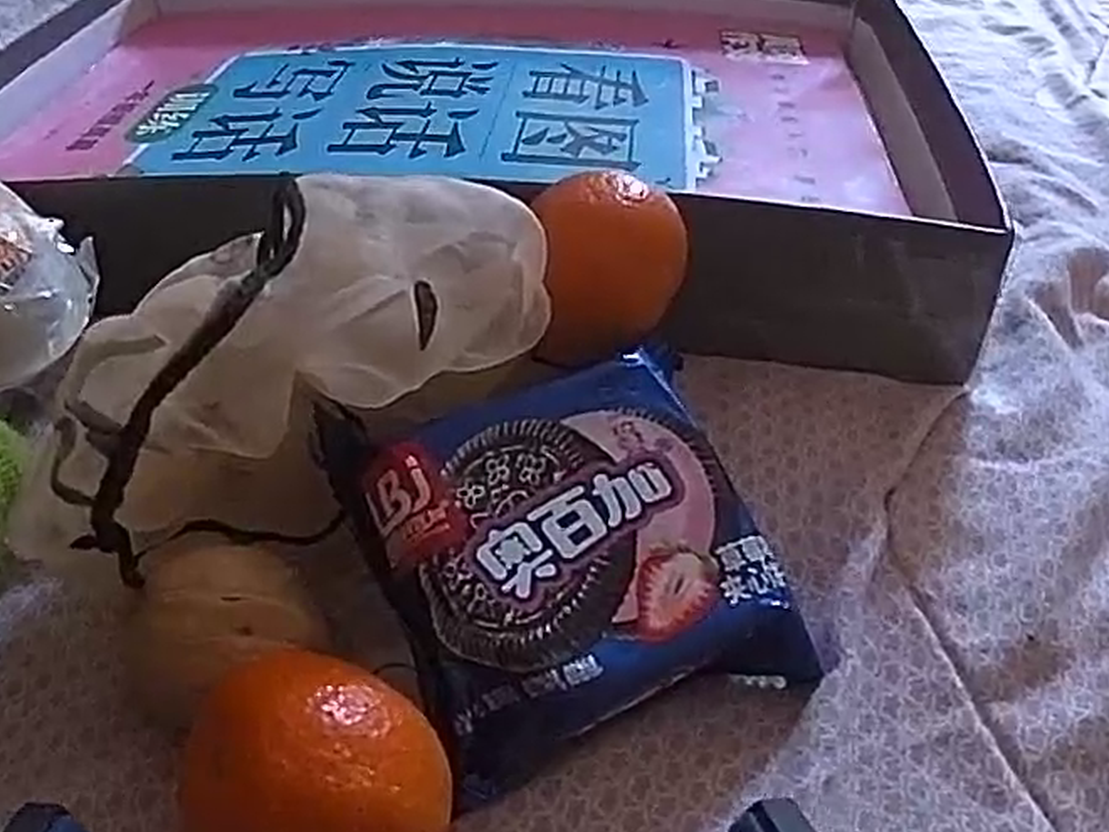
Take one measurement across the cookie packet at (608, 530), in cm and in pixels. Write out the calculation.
Real size: about 5.7 cm
Endpoints: (398, 616), (730, 481)
Size in the image = sqrt((730 - 398)^2 + (616 - 481)^2) = 358 px
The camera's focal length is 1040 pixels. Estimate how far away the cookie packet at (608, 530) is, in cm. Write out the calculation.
Distance from the camera = focal length * real size / size in the image = 1040 * 5.7 / 358 = 16.6 cm
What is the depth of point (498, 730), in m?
0.15
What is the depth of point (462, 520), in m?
0.16
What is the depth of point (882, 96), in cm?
28.9
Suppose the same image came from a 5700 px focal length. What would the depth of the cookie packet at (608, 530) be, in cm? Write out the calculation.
Distance from the camera = focal length * real size / size in the image = 5700 * 5.7 / 358 = 90.8 cm
